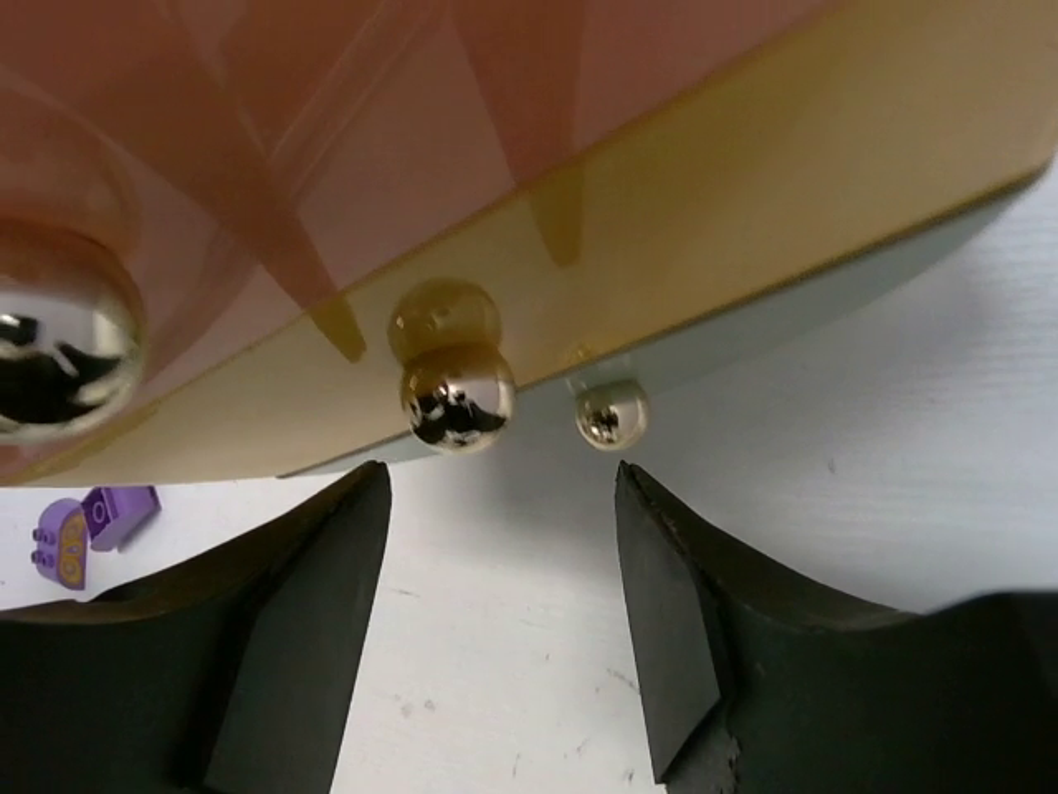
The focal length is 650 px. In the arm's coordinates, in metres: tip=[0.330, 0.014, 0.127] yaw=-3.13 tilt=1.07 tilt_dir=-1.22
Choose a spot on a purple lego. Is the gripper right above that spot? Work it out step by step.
Purple lego: at (116, 511)
Where the gripper would land: (666, 474)
Offset right in the picture ~ -0.357 m
Offset up in the picture ~ -0.031 m
Picture right, in the arm's axes = (cos(yaw), sin(yaw)) = (cos(-3.13), sin(-3.13)) = (-1.000, -0.012)
Picture up, in the arm's axes = (-sin(yaw), cos(yaw)) = (0.012, -1.000)
Move = offset right * picture right + offset up * picture up = -0.357 * (-1.000, -0.012) + (-0.031) * (0.012, -1.000) = (0.357, 0.035) m
Target = tip + move = (0.330, 0.014) + (0.357, 0.035) = (0.687, 0.049) m
Length of the move = sqrt(0.357**2 + 0.035**2) = 0.359 m
Lined up (within 0.02 m)? 0.359 >= 0.02, so no
